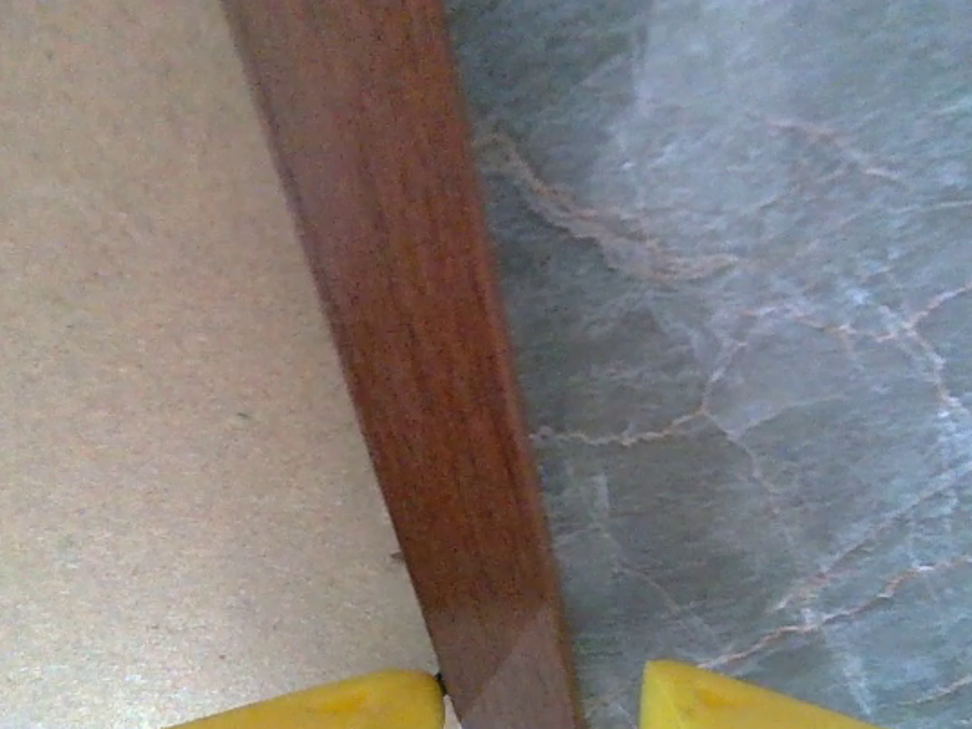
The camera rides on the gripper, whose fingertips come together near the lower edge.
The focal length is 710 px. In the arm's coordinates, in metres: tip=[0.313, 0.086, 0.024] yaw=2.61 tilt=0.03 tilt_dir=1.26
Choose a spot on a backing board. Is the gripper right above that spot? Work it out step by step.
Backing board: at (116, 453)
Going straight down, the gripper lands at: (524, 694)
Gap right in the picture ≈ -0.049 m
Gap up in the picture ≈ 0.032 m
Picture right, in the arm's axes = (cos(yaw), sin(yaw)) = (cos(2.61), sin(2.61)) = (-0.862, 0.507)
Picture up, in the arm's axes = (-sin(yaw), cos(yaw)) = (-0.507, -0.862)
Move = gap right × picture right + gap up × picture up = -0.049 × (-0.862, 0.507) + 0.032 × (-0.507, -0.862) = (0.026, -0.052) m
Target = tip + move = (0.313, 0.086) + (0.026, -0.052) = (0.339, 0.034) m
Length of the move = √(0.026² + (-0.052)²) = 0.058 m
Lined up (within 0.02 m)? 0.058 ≥ 0.02, so no
